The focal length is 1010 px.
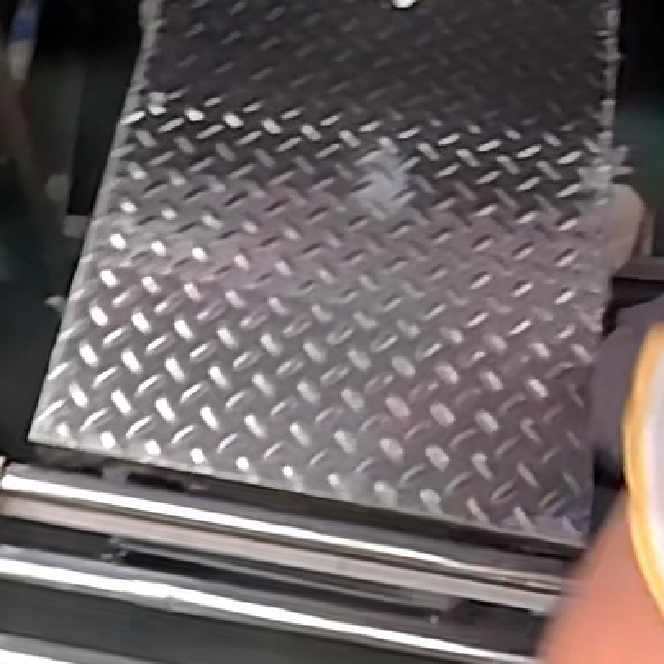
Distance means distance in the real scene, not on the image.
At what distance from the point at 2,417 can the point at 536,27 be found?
3.399 ft

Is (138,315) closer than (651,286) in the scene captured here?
Yes

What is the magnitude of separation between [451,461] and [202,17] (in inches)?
21.76

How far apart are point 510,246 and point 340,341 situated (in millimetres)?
210

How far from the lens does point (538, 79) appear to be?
45.02 inches

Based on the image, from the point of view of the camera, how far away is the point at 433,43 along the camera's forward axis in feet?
3.725

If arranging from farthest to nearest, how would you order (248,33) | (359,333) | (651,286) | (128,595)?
(651,286) → (248,33) → (359,333) → (128,595)

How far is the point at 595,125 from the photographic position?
44.21 inches

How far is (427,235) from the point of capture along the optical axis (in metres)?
1.041

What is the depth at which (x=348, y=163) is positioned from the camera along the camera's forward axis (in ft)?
3.482

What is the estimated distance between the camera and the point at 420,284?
1017 mm

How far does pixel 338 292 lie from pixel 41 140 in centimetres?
102.0

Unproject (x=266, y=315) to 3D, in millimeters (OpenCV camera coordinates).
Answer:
(-64, -16, 974)

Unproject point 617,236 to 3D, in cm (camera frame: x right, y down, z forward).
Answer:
(28.8, -9.7, 106.7)

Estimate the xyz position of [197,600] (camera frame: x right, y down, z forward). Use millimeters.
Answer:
(-117, 234, 871)

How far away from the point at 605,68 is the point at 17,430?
1062 mm

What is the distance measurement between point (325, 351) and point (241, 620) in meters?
0.258

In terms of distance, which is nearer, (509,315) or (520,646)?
(520,646)

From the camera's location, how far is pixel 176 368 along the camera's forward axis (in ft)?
3.084

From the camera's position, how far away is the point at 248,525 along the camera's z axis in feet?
2.988

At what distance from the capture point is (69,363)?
0.925 m

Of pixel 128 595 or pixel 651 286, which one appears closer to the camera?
pixel 128 595

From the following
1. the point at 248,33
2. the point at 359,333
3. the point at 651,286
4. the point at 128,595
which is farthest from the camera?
the point at 651,286
